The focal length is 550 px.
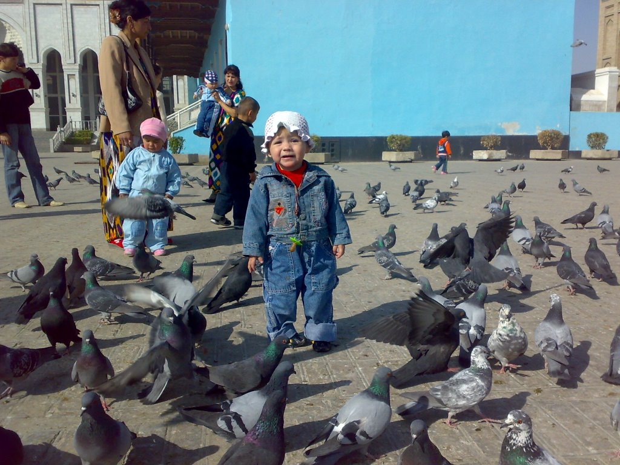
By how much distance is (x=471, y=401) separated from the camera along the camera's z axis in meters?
2.78

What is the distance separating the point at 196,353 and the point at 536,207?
857 centimetres

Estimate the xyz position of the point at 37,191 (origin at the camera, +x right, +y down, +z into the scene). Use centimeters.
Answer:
(-485, -74, 984)

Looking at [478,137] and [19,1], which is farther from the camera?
[19,1]

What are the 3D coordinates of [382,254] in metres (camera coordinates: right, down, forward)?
(0.77, 0.23, 5.84)

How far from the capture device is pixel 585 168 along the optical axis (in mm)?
19859

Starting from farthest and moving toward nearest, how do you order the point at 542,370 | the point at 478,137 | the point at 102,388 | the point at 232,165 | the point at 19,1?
the point at 19,1 > the point at 478,137 > the point at 232,165 > the point at 542,370 > the point at 102,388

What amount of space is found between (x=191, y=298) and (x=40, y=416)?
1.02 metres

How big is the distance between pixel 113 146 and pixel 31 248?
5.23 feet

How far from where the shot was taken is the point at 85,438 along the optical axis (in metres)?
2.32

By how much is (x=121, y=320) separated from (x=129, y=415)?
1.56 metres

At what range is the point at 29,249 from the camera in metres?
6.46

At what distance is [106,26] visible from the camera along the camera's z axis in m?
34.8

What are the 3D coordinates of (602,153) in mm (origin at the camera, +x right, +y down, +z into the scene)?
(12990, -3506, 24500)

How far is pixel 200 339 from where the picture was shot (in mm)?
3871

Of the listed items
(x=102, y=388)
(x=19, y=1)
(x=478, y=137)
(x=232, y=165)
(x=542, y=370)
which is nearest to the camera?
(x=102, y=388)

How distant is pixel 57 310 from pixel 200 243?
3474 mm

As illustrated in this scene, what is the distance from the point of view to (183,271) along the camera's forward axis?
175 inches

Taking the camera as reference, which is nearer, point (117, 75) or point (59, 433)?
point (59, 433)

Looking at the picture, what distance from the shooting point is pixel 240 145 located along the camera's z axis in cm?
733

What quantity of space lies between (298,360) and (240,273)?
1216 mm

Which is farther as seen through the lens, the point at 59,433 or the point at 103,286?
the point at 103,286

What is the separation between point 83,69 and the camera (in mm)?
39656
